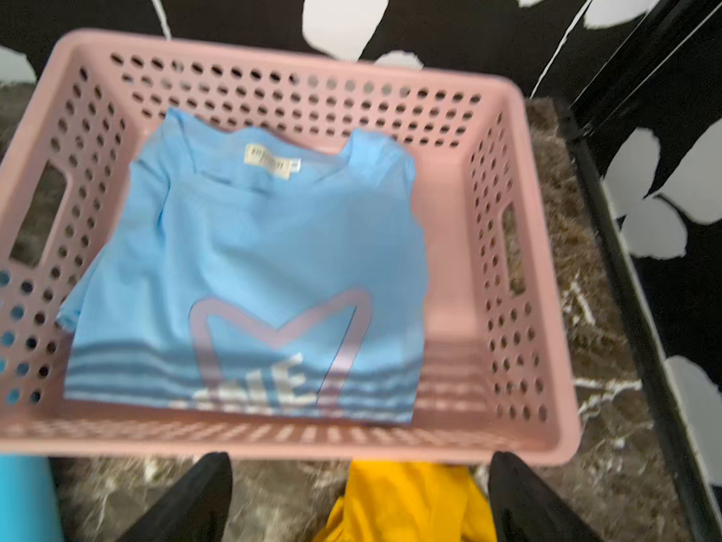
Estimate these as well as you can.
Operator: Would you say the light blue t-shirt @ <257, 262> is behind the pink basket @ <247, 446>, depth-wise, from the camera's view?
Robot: Yes
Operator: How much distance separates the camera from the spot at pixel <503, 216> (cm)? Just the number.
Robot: 27.1
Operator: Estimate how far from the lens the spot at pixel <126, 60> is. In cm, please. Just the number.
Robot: 23.5
